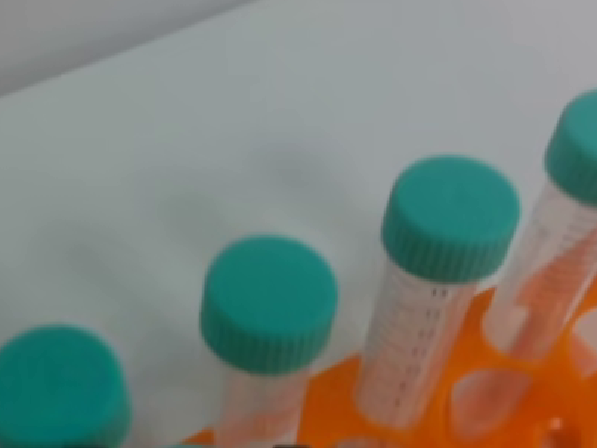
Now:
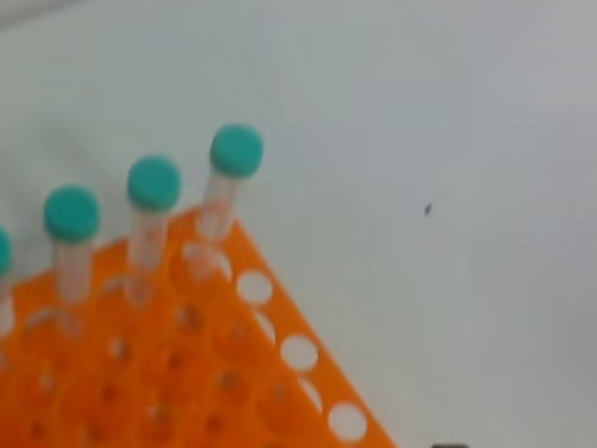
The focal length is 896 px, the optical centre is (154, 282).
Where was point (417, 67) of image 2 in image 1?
out of view
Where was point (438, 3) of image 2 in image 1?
out of view
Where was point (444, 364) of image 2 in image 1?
out of view
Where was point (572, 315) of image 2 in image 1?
out of view
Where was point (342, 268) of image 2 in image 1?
out of view
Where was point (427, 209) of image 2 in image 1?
out of view
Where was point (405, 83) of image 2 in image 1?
out of view
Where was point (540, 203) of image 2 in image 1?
out of view
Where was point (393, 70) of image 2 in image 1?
out of view
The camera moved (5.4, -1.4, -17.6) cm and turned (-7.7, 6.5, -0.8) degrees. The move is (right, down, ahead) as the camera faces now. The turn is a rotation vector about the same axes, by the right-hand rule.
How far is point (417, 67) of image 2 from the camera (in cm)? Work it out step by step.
Match in image 1: out of view, so can't triangulate
Estimated depth: about 52.0 cm
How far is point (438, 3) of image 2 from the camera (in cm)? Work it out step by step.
Match in image 1: out of view, so can't triangulate
Estimated depth: about 54.6 cm
